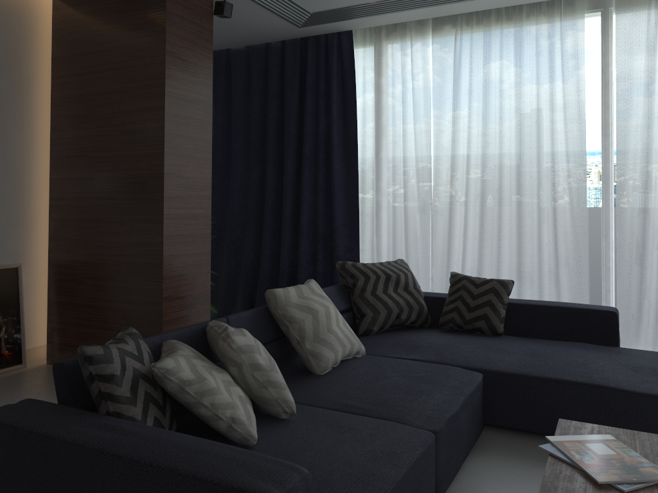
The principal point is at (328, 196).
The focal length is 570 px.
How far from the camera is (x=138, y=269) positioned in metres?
3.53

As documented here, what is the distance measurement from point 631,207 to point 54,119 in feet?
13.0

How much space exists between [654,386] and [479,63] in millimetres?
2610

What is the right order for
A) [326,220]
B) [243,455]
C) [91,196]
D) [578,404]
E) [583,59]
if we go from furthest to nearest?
[326,220] → [583,59] → [91,196] → [578,404] → [243,455]

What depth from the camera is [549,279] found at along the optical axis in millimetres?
4068

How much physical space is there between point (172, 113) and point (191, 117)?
0.17 metres

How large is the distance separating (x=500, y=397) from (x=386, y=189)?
220 cm

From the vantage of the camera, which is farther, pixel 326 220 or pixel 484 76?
pixel 326 220

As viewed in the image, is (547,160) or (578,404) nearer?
(578,404)

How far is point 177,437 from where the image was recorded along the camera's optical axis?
1418 mm

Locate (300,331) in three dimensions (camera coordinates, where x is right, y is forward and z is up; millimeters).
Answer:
(-132, 2616, -626)

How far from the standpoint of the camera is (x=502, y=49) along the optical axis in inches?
166

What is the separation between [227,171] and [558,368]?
3444 millimetres

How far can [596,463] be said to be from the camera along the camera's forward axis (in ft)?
5.35

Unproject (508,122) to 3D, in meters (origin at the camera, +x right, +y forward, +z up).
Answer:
(1.34, 4.23, 0.55)

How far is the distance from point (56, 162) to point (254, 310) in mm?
2117

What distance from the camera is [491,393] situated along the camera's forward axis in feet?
9.03

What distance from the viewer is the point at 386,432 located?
1969mm

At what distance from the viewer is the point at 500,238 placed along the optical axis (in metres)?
4.19

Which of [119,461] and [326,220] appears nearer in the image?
[119,461]

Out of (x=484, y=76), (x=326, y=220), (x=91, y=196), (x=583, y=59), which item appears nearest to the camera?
(x=91, y=196)

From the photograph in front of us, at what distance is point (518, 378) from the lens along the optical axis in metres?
2.70

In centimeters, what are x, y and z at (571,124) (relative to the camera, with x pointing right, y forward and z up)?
(172, 401, 51)
